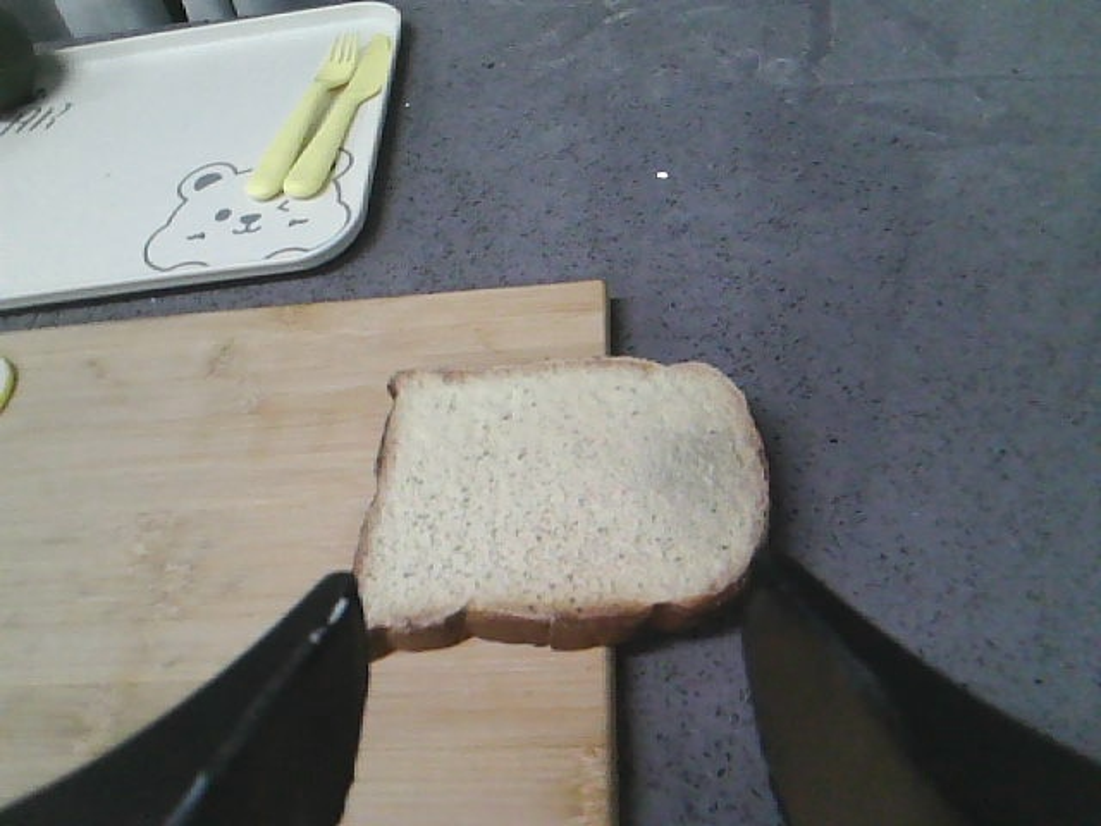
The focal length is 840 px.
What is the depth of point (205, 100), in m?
0.56
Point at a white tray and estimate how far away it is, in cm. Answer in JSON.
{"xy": [124, 164], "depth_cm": 52.0}
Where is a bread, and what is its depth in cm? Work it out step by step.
Position in the image: (563, 503)
Endpoints: (370, 508), (766, 498)
Span in pixels = sqrt((766 - 370)^2 + (508 - 498)^2) = 396 px
True span: about 13.6 cm
Distance = focal length * true span / span in pixels = 840 * 13.6 / 396 = 28.8 cm
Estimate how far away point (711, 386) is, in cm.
30.8
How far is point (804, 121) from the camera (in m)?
0.45
